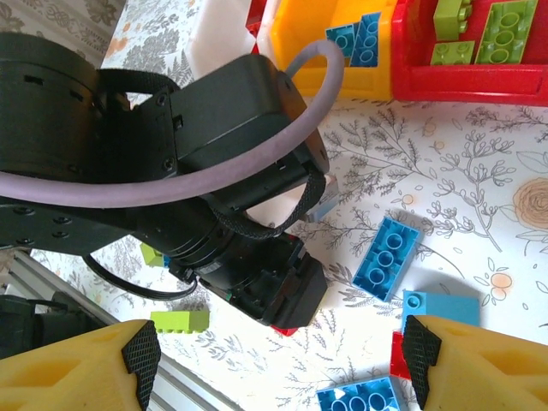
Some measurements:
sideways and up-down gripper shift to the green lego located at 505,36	right 7.3 inches, then up 3.2 inches
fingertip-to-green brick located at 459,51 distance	11.5 inches
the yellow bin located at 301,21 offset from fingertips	right 1.1 inches, then up 3.9 inches, then forward 12.9 inches
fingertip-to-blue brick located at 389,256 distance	8.1 inches
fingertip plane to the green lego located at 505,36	8.9 inches
